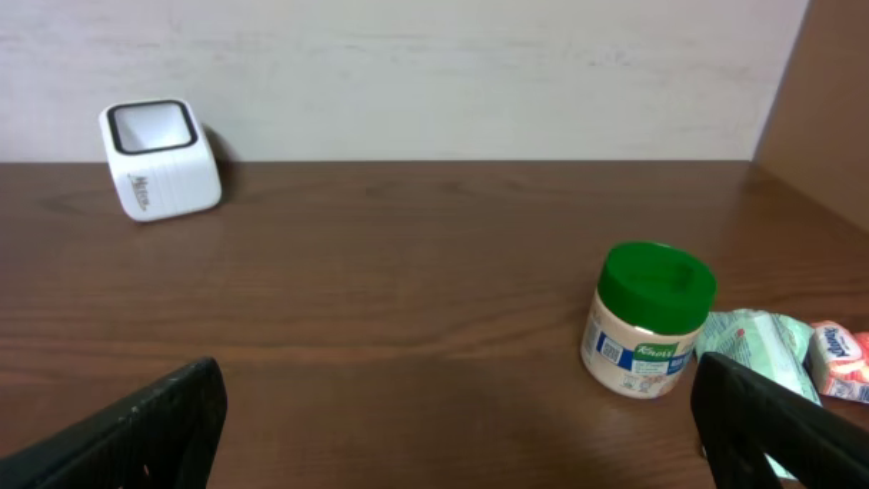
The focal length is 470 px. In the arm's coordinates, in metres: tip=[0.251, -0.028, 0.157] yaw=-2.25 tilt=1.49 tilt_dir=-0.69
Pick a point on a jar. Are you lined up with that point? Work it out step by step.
Jar: pixel (655, 286)
Where the gripper would land if lowered straight down: below the image
Offset right in the image ≈ 0.117 m
Offset up in the image ≈ 0.150 m
Image right, in the arm's axes = (cos(yaw), sin(yaw)) = (cos(-2.25), sin(-2.25)) = (-0.628, -0.778)
Image up, in the arm's axes = (-sin(yaw), cos(yaw)) = (0.778, -0.628)
Move = offset right * image right + offset up * image up = 0.117 * (-0.628, -0.778) + 0.150 * (0.778, -0.628) = (0.043, -0.185) m
New position = tip + move = (0.251, -0.028) + (0.043, -0.185) = (0.294, -0.213) m
Distance to move = sqrt(0.043^2 + (-0.185)^2) = 0.190 m
Lined up (within 0.02 m)? 0.190 >= 0.02, so no
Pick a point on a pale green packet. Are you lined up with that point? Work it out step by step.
Pale green packet: pixel (758, 338)
Where the gripper would land if lowered straight down: below the image
Offset right in the image ≈ 0.202 m
Offset up in the image ≈ 0.163 m
Image right, in the arm's axes = (cos(yaw), sin(yaw)) = (cos(-2.25), sin(-2.25)) = (-0.628, -0.778)
Image up, in the arm's axes = (-sin(yaw), cos(yaw)) = (0.778, -0.628)
Move = offset right * image right + offset up * image up = 0.202 * (-0.628, -0.778) + 0.163 * (0.778, -0.628) = (0.000, -0.260) m
New position = tip + move = (0.251, -0.028) + (0.000, -0.260) = (0.251, -0.288) m
Distance to move = sqrt(0.000^2 + (-0.260)^2) = 0.260 m
Lined up (within 0.02 m)? 0.260 >= 0.02, so no
